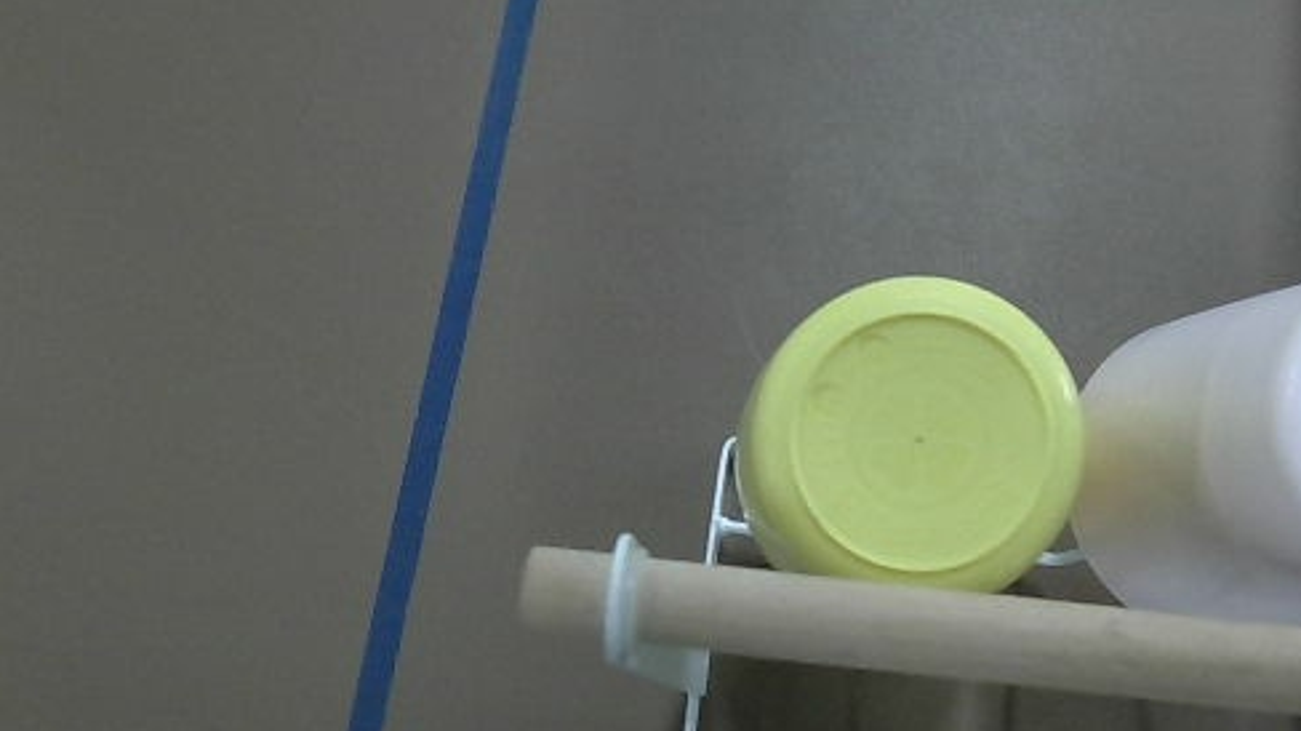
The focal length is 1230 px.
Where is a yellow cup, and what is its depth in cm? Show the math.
Pixel: (910, 420)
Opposite edges: (744, 412), (1080, 446)
Apparent span = √((1080 − 744)² + (446 − 412)²) = 338 px
Physical span ≈ 5.8 cm
Distance from the camera = focal length × physical span / apparent span = 1230 × 5.8 / 338 = 21.1 cm
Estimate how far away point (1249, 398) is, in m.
0.218
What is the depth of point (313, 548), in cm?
36.5
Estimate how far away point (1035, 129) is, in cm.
39.3
